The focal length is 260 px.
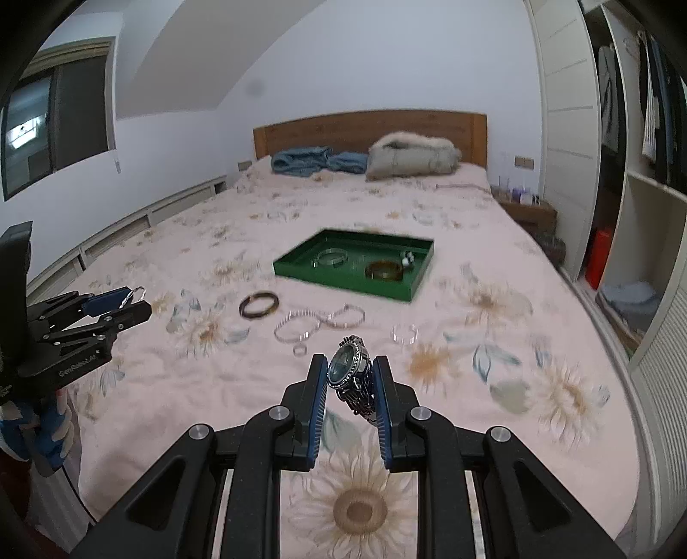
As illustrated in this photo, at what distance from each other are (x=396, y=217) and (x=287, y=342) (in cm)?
61.3

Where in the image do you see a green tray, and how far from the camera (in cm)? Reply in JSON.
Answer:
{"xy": [344, 282], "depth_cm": 48.3}

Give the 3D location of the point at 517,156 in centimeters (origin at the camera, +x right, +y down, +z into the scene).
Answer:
(124.9, -102.1, 149.4)

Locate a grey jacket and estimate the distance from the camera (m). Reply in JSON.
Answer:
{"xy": [412, 160], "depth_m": 1.315}

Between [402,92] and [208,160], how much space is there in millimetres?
1784

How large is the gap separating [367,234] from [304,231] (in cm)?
22.1

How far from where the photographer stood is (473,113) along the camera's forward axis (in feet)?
4.566

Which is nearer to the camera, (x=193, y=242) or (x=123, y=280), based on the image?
(x=123, y=280)

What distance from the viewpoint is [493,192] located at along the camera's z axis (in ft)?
5.109

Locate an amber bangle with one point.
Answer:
(383,270)

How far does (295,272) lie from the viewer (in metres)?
0.527

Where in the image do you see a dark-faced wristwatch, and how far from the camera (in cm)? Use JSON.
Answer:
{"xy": [347, 370], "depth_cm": 10.7}

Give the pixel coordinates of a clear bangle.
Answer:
[405, 333]

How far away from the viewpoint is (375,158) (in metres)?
1.389

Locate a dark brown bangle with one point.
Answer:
(259, 304)

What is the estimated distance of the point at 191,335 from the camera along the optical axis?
1.309 ft

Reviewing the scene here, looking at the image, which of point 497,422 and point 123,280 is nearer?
point 497,422

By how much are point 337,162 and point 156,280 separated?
1.342m

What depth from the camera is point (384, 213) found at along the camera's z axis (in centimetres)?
89.0

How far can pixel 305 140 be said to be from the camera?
1.841 meters

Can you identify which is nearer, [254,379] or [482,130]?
[254,379]

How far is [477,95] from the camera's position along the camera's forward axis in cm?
133.9

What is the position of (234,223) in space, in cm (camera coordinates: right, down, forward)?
(-46.5, -27.8, 96.7)
